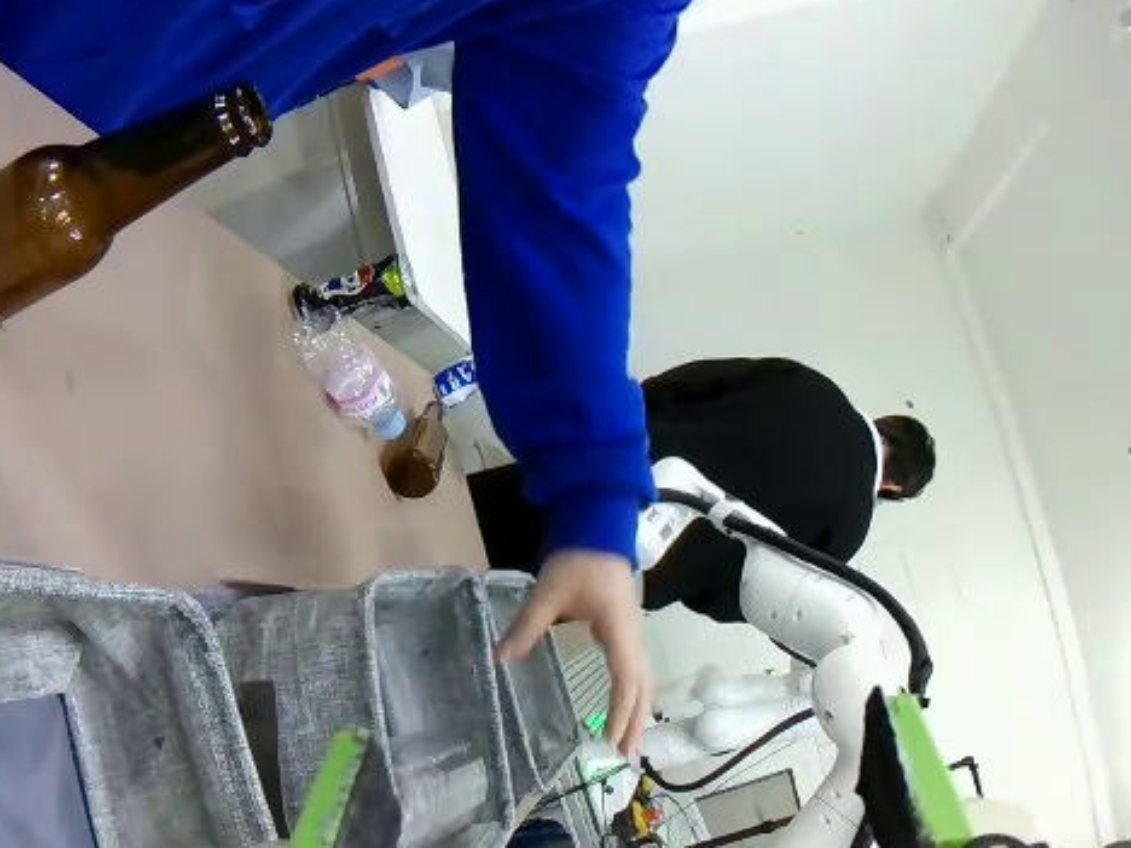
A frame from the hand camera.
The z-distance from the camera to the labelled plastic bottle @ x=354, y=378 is 78 cm.
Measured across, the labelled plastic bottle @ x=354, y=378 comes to 6 cm.
